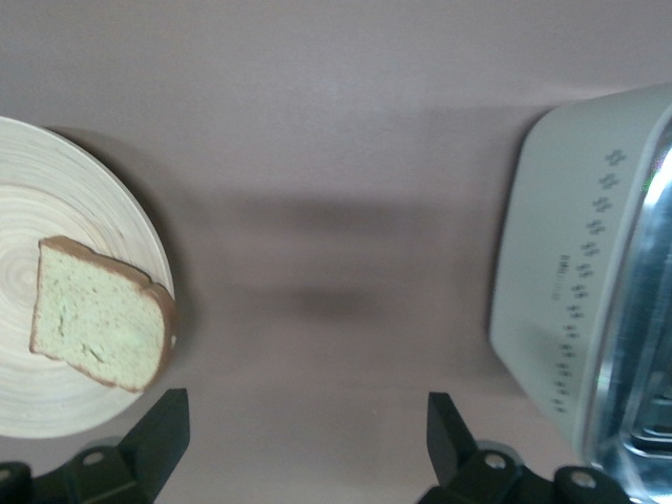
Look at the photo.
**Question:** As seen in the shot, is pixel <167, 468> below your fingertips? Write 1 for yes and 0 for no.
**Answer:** 1.

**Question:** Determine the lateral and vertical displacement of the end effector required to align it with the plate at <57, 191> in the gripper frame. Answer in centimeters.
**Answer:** Left 24.0 centimeters and up 9.2 centimeters.

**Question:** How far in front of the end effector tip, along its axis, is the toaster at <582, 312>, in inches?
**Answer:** Approx. 2.9 inches.

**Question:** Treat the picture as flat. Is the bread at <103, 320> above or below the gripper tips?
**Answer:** Above.

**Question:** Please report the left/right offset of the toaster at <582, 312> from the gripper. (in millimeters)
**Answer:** Right 155 millimeters.

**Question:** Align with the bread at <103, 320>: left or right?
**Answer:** Left.

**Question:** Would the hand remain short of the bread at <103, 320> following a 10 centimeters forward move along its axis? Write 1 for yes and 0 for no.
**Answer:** 1

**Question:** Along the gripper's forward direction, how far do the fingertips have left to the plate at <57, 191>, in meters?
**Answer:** Approx. 0.212 meters.

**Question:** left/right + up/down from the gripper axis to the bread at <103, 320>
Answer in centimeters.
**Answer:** Left 19.9 centimeters and down 2.3 centimeters.

